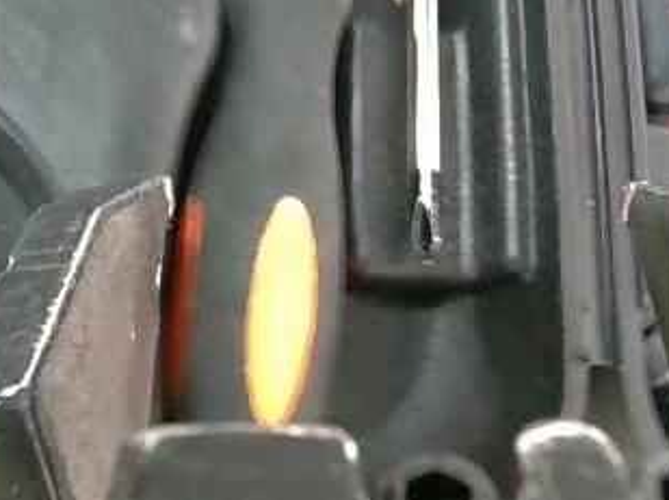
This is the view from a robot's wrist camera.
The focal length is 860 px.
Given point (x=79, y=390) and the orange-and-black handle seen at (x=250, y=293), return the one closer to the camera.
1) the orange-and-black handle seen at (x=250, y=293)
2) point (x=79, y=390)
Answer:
2
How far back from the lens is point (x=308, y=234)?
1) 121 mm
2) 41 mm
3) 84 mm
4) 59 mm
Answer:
1
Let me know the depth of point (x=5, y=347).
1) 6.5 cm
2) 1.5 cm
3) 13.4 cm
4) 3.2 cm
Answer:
1
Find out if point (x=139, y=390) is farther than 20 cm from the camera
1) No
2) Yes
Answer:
1
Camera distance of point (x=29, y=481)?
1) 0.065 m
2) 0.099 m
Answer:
1
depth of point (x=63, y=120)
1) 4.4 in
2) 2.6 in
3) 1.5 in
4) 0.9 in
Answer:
1
